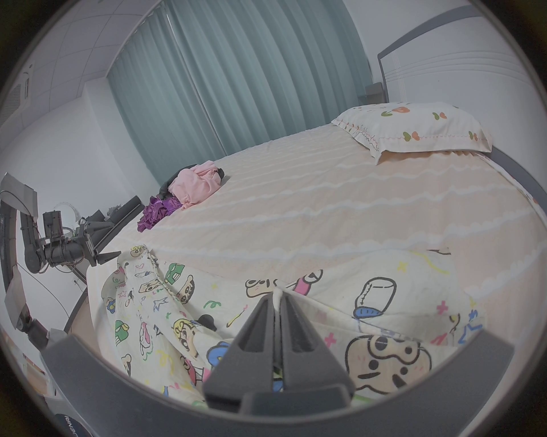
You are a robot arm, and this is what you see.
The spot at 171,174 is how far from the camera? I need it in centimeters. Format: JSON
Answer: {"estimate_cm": 199.4}
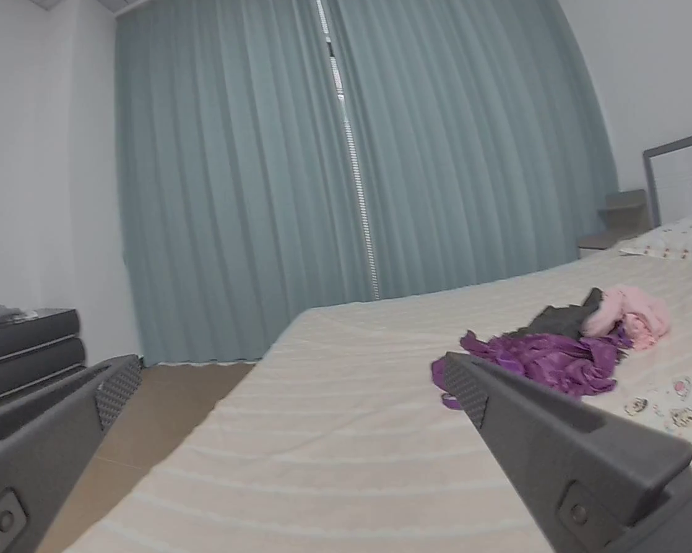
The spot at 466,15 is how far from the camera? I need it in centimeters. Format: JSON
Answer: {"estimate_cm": 154.4}
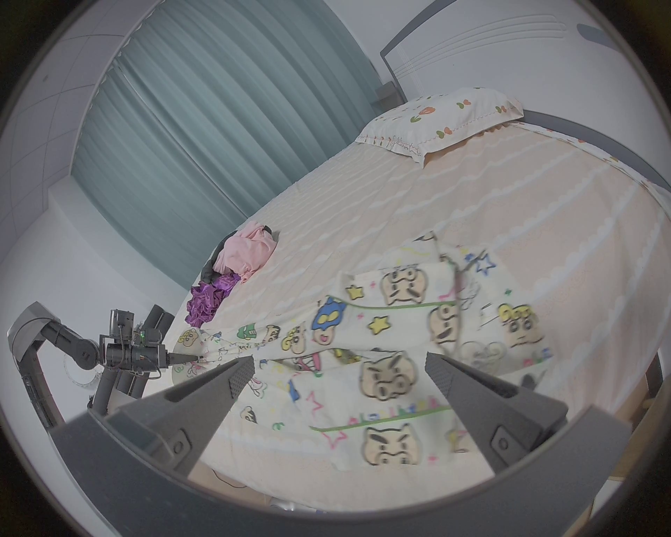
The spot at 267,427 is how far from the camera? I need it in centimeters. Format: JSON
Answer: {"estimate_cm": 17.1}
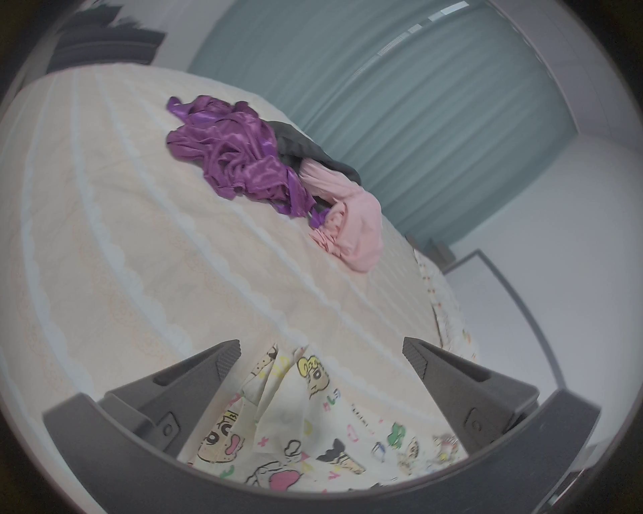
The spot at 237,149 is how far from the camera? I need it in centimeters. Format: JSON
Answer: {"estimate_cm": 21.7}
